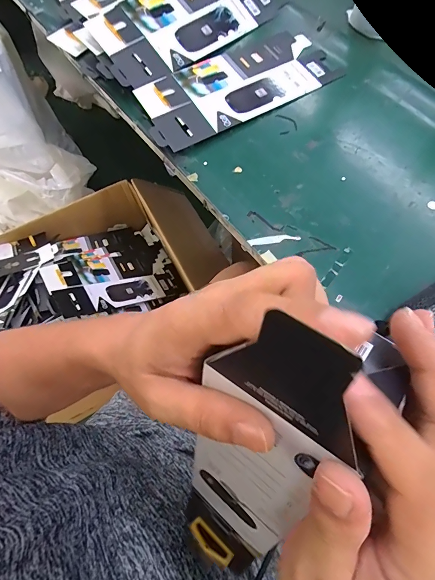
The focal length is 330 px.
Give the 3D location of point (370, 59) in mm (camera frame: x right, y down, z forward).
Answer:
(268, -404, 573)

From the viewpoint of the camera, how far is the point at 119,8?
0.543 meters

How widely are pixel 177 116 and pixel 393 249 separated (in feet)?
1.207

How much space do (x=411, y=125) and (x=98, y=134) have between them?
54.49 inches

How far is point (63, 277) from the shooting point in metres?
0.738

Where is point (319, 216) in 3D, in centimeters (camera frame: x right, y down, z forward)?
(13.7, -9.9, 43.9)

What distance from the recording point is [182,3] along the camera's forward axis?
57.4 cm

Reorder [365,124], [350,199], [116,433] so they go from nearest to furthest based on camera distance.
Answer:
1. [116,433]
2. [350,199]
3. [365,124]

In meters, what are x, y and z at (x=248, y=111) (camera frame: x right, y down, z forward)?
(0.048, -0.282, 0.516)

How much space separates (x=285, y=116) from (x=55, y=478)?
1.803ft

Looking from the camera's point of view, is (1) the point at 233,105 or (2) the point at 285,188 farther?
(1) the point at 233,105

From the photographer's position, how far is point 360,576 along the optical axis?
12.5cm

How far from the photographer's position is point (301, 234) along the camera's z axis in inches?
16.79

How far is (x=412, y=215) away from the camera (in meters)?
0.437

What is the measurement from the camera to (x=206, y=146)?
1.617 feet

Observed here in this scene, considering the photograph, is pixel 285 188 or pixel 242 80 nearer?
pixel 285 188

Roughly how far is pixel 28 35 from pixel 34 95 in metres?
0.825

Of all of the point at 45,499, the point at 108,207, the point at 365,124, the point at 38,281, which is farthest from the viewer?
the point at 108,207

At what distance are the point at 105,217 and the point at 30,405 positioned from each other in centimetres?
72.8

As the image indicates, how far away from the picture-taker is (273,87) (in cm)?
53.4

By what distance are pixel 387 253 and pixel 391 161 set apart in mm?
158

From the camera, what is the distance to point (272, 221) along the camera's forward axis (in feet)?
1.440

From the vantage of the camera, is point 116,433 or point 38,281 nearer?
point 116,433
